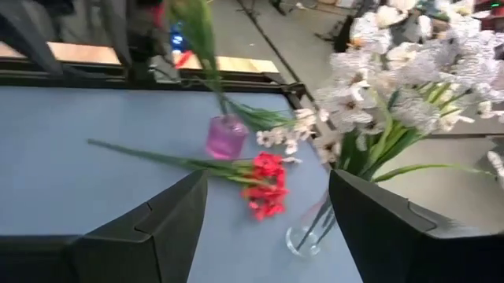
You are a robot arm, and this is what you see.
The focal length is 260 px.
**Question:** Does the direction the gripper faces take it within 4.4 cm of the pink vase at (228, 132)? True or false?
**Answer:** false

**Question:** Teleop check — nudging the hand 20 cm forward, would it still be short of the pink vase at (228, 132)? True or false?
**Answer:** true

